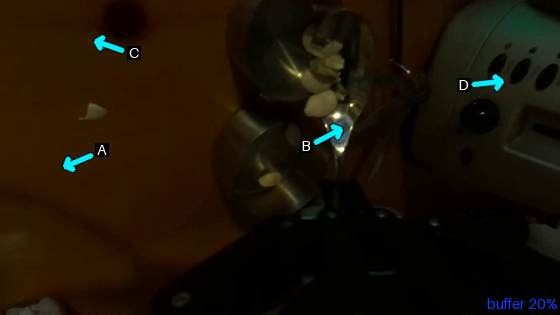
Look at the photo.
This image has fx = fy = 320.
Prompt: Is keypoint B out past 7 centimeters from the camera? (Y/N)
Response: Y

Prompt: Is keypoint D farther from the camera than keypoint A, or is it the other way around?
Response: Keypoint D

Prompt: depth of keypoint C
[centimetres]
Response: 14.2 centimeters

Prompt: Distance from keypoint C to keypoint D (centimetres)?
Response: 24.1 centimeters

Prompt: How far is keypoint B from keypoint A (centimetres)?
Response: 13.8 centimeters

